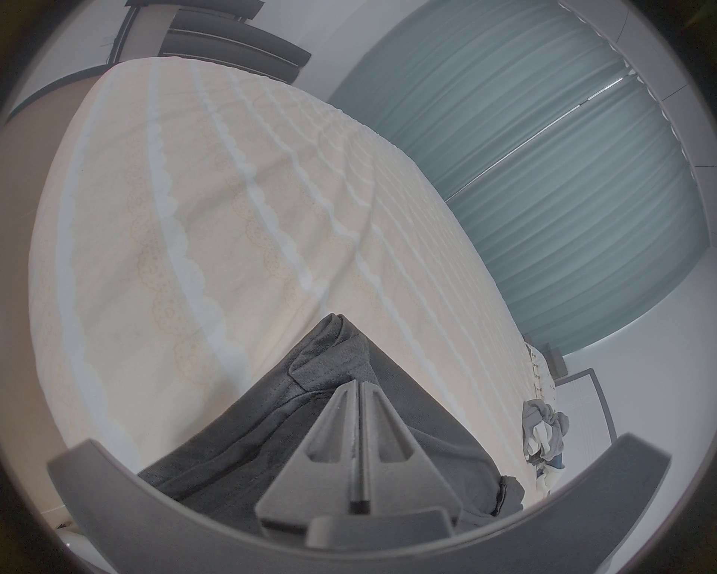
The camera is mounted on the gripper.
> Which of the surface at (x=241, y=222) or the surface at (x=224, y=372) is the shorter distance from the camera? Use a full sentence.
Measured from the camera, the closer of the surface at (x=241, y=222) and the surface at (x=224, y=372) is the surface at (x=224, y=372).
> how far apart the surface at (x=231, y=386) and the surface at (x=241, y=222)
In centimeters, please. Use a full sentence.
The actual distance between the surface at (x=231, y=386) and the surface at (x=241, y=222) is close to 11.5 cm.
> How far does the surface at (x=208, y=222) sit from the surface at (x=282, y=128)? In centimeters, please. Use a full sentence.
distance from the surface at (x=282, y=128) to the surface at (x=208, y=222) is roughly 23.9 cm
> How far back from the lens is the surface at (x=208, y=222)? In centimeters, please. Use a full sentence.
The depth of the surface at (x=208, y=222) is 11.2 cm.
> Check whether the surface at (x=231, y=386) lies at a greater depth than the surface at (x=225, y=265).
No.
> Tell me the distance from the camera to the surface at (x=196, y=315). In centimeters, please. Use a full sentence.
The depth of the surface at (x=196, y=315) is 8.8 cm.
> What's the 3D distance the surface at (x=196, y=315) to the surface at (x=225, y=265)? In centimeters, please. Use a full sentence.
The Euclidean distance from the surface at (x=196, y=315) to the surface at (x=225, y=265) measures 3.8 cm.
